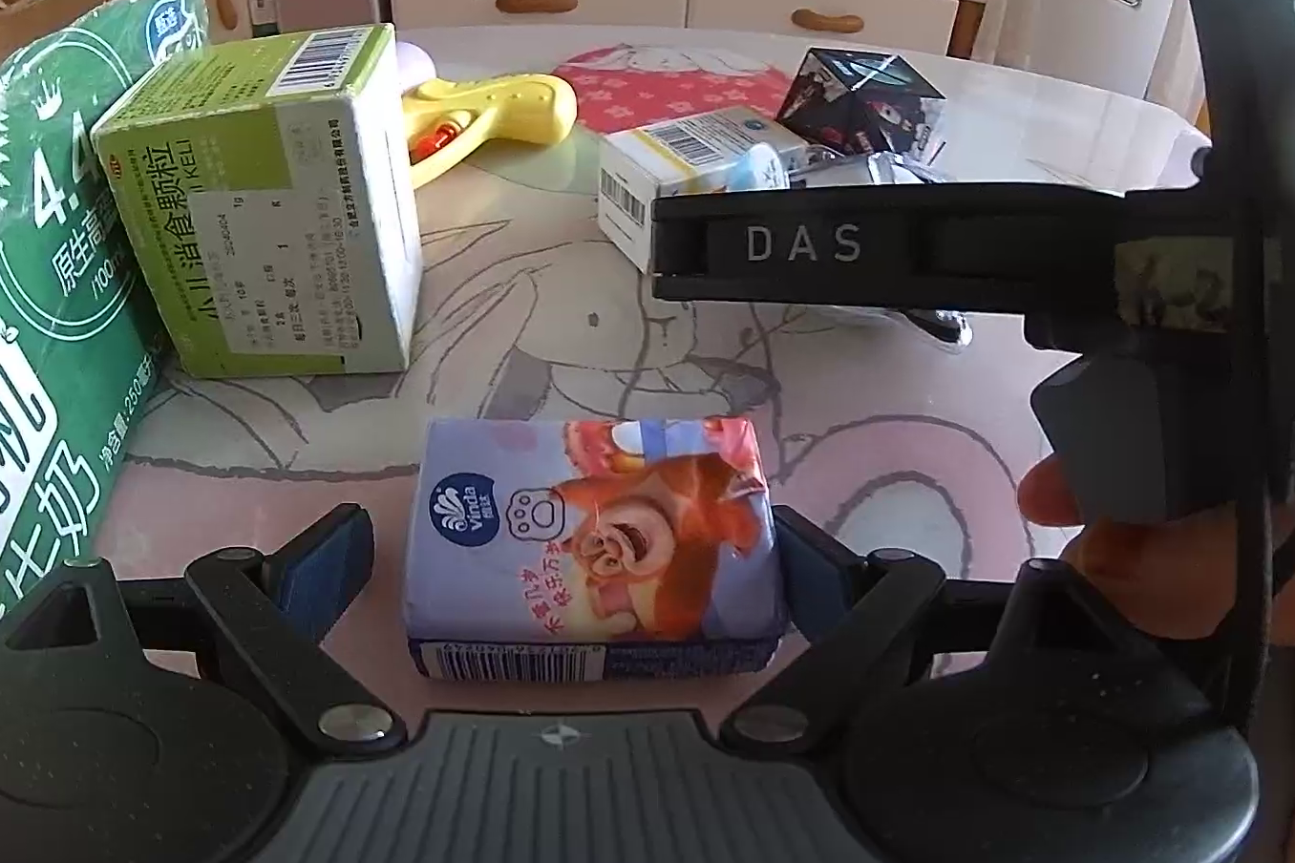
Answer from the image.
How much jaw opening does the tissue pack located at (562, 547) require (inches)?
Close to 2.5 inches.
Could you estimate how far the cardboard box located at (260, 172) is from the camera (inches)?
Depth: 5.6 inches.
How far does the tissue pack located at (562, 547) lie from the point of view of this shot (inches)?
Its depth is about 4.7 inches.
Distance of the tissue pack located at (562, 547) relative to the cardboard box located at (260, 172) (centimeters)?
I'd say 10.4 centimeters.
